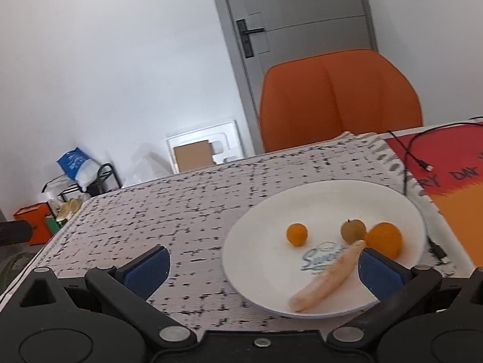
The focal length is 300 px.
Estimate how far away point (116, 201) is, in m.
0.586
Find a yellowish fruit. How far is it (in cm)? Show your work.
Pixel: (353, 230)
Opposite edges: (341, 235), (365, 225)
Span in pixels = sqrt((365 - 341)^2 + (235 - 225)^2) = 26 px
Physical span ≈ 2.6 cm
Depth = focal length * physical span / span in pixels = 300 * 2.6 / 26 = 30.0 cm
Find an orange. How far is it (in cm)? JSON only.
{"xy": [384, 237], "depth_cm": 24.9}
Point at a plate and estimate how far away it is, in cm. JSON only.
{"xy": [266, 269], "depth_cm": 29.9}
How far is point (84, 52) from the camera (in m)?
1.588
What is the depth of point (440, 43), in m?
0.914
